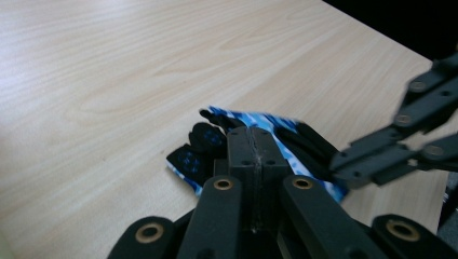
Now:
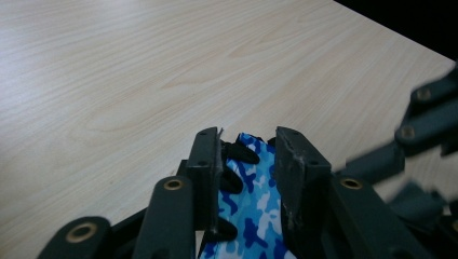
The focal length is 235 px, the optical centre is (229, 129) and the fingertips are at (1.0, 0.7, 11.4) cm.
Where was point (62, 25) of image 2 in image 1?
[56, 12]
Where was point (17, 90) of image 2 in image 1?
[12, 71]
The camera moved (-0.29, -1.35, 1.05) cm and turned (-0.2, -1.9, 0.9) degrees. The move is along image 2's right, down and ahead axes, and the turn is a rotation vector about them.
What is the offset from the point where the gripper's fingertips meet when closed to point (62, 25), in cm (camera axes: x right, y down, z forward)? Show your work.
Same point in image 1: (56, 12)
Lens distortion: small
Corrected for the turn = (56, 12) rotated by (0.2, 1.9, -0.9) degrees = (66, 16)
Disparity in y = 16 - 25 = -9 px, too small to triangulate
Depth: about 24.0 cm
Right of the camera: about -17.2 cm
Down from the camera: about -10.8 cm
From the fingertips = (right, down, depth) - fingertips = (-17.2, -10.8, 24.0) - (1.0, 0.7, 11.4) = (-18.2, -11.5, 12.6) cm
Between the fingers? no
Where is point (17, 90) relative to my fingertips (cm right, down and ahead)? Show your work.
Same point in image 1: (12, 71)
Lens distortion: small
Corrected for the turn = (12, 71) rotated by (0.2, 1.9, -0.9) degrees = (25, 75)
Disparity in y = 75 - 90 = -15 px
Pixels from centre = 75 - 129 = -54 px
Depth = (focal length * move down - pixels from centre * move ahead) / disparity = (235 * (-1.35) - (-54) * 1.05) / (-15) = (-317.25 - (-56.7)) / (-15) = -260.55 / (-15) = 17.4 cm
Right of the camera = (x - centre x) * depth / focal length = (17 - 229) * 17.4 / 235 = -15.7 cm
Down from the camera = (y - centre y) * depth / focal length = (90 - 129) * 17.4 / 235 = -2.9 cm
From the fingertips = (right, down, depth) - fingertips = (-15.7, -2.9, 17.4) - (1.0, 0.7, 11.4) = (-16.7, -3.6, 6.0) cm
Between the fingers? no
